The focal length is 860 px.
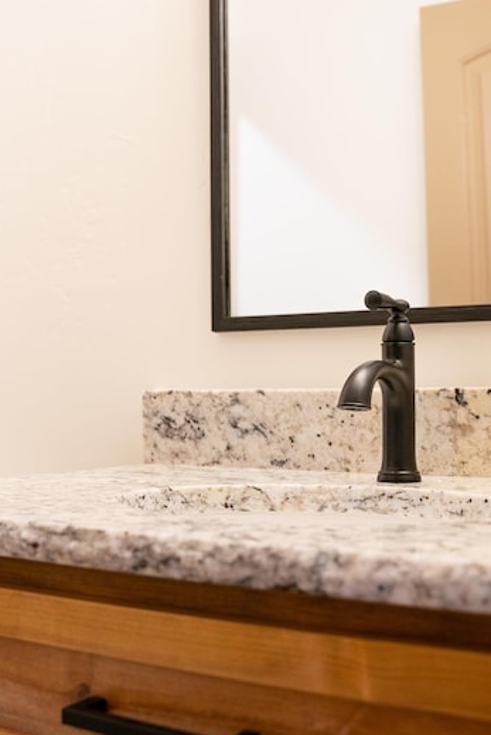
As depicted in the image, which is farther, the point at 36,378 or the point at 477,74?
the point at 36,378

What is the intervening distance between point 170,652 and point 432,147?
2.61ft

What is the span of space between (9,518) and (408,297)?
2.17 ft

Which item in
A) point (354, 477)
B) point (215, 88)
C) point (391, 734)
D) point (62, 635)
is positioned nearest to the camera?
point (391, 734)

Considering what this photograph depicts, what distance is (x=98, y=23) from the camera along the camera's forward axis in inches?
56.4

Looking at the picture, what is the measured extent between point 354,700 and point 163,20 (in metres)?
1.14

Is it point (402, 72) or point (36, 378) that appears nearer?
point (402, 72)

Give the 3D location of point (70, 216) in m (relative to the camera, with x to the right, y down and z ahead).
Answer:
(-0.30, -0.26, 1.44)

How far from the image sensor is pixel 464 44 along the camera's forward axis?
3.78 ft

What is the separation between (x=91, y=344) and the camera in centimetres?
141

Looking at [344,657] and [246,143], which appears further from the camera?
[246,143]

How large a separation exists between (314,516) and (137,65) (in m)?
0.91

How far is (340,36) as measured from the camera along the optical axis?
123 cm

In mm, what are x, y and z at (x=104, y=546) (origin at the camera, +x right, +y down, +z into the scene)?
(-104, 131, 626)

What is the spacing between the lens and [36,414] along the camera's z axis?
1.46m

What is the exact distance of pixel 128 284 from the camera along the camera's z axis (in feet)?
4.54

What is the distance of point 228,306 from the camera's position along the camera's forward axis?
1.29m

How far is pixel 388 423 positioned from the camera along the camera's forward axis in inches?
40.3

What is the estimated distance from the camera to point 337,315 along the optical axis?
1.21m

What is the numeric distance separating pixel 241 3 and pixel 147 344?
1.77 ft

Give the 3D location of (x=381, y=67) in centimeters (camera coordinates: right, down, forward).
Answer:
(19, -42, 121)

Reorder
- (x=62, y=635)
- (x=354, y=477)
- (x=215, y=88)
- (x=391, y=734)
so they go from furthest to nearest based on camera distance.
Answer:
(x=215, y=88)
(x=354, y=477)
(x=62, y=635)
(x=391, y=734)

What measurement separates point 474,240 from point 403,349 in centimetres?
21
